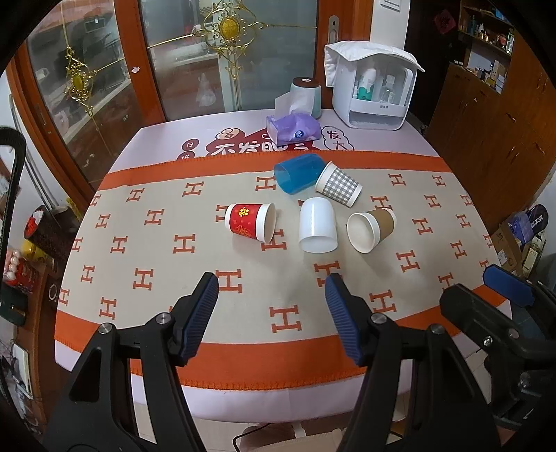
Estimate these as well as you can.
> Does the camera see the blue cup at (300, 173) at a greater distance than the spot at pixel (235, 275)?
Yes
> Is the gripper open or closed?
The gripper is open, with a wide gap between its two black fingers.
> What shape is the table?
The table is rectangular with rounded corners.
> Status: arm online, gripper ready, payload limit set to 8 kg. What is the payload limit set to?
8 kg
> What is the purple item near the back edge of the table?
A pack of tissues
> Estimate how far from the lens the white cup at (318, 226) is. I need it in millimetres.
About 356 mm
